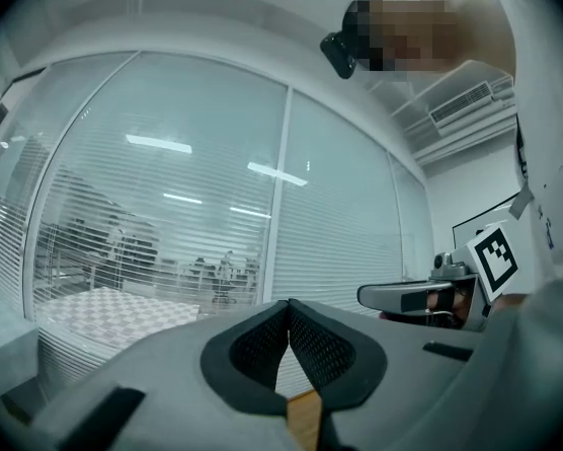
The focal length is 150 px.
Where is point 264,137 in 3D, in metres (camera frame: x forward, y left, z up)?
(0.674, 0.081, 0.425)

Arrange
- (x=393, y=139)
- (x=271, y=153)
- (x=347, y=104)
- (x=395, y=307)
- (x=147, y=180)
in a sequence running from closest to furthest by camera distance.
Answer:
1. (x=395, y=307)
2. (x=147, y=180)
3. (x=271, y=153)
4. (x=347, y=104)
5. (x=393, y=139)

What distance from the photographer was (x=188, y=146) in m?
0.519

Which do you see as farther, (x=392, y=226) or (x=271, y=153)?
(x=392, y=226)

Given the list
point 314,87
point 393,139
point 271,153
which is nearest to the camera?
point 271,153

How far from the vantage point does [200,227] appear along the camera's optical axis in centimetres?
50.2

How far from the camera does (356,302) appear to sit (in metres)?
0.733

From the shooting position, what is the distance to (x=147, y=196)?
0.431 metres

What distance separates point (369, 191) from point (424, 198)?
1.399 metres

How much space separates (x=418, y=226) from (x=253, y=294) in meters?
1.695

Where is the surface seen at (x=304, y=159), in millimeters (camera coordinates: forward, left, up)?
(746, -117, 339)

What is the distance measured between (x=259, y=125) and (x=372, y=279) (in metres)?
1.054

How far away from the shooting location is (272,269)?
1.864 feet

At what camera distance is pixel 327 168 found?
0.804 meters

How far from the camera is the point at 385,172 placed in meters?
1.107

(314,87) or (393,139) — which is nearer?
(314,87)

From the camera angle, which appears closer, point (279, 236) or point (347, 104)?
point (279, 236)

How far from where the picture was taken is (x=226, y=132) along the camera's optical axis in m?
0.597

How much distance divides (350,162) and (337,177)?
212 millimetres

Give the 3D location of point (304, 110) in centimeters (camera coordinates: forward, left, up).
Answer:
(83.0, -14.3, 72.6)

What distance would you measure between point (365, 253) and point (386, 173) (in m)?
0.785

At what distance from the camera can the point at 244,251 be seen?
55.3 centimetres

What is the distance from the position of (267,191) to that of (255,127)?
0.342 m
